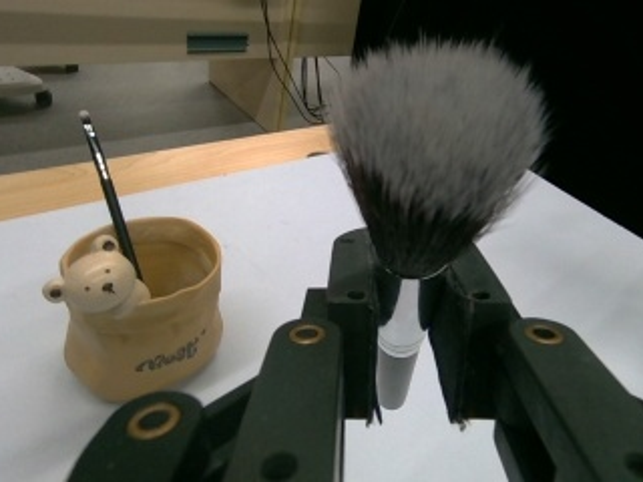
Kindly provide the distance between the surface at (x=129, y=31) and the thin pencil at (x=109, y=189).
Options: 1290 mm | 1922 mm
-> 1290 mm
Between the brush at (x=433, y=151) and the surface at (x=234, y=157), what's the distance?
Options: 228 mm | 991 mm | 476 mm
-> 476 mm
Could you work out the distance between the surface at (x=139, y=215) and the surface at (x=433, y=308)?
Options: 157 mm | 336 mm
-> 336 mm
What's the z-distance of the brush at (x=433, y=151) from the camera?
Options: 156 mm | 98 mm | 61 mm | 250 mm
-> 61 mm
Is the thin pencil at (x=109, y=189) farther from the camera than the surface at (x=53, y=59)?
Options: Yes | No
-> No
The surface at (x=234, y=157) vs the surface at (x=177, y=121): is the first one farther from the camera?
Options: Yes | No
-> No
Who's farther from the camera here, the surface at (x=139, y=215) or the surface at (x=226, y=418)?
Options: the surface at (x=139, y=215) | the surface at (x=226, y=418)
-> the surface at (x=139, y=215)
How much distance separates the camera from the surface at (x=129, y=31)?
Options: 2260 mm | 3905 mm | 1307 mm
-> 1307 mm
